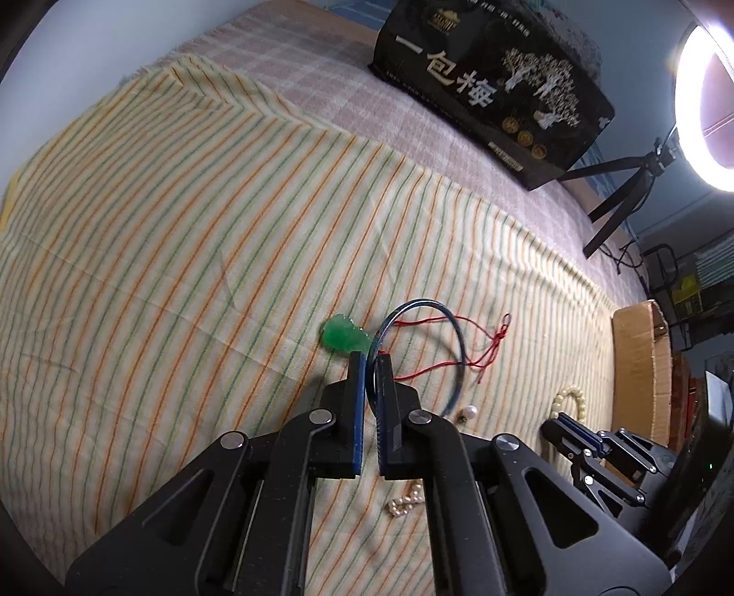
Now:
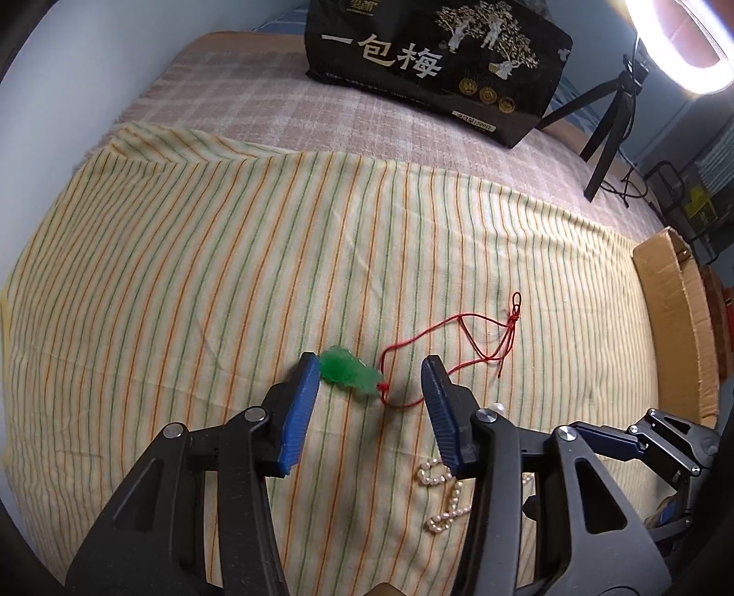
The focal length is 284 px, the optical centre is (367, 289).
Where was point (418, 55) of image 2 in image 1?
[475, 83]
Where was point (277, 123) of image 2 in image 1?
[334, 102]
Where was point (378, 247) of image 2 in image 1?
[401, 239]
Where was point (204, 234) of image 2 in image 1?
[246, 179]
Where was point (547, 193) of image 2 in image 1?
[551, 239]
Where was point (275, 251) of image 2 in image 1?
[310, 215]
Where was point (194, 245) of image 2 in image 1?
[234, 186]
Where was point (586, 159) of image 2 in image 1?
[593, 220]
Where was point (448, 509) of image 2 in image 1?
[410, 494]
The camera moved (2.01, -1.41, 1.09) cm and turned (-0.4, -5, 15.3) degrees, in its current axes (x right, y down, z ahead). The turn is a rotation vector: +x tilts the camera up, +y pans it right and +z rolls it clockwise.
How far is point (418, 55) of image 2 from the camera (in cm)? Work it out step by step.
In image 1: (475, 83)
Lens distortion: too large to triangulate
Depth ≈ 18.3 cm
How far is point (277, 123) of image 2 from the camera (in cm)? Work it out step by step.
In image 1: (334, 102)
Lens distortion: too large to triangulate
Depth ≈ 18.3 cm
